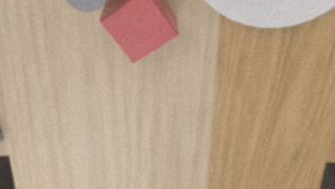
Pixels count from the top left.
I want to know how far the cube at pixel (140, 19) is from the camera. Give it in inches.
The depth is 14.0 inches.
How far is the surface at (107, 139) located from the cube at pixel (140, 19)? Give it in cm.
~16.4 centimetres
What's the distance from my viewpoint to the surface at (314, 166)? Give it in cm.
Approximately 49.6 centimetres.
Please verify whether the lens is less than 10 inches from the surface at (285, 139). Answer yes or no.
No.
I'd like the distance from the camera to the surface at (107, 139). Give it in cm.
I'd estimate 47.3 centimetres.
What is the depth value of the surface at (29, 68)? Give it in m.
About 0.429 metres.
